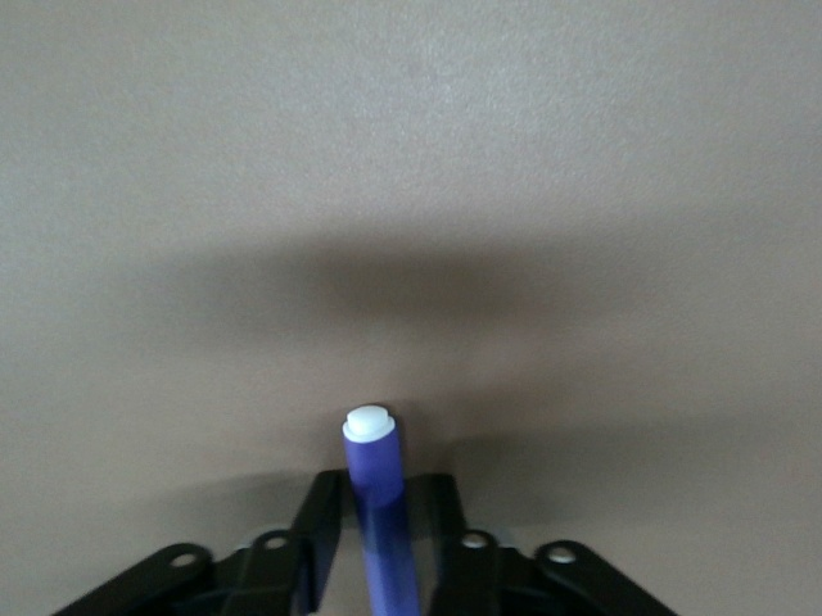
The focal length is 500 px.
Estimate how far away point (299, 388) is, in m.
0.139
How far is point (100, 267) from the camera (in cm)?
13.0
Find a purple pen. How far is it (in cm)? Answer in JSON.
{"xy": [369, 430], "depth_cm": 13.4}
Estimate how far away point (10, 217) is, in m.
0.128
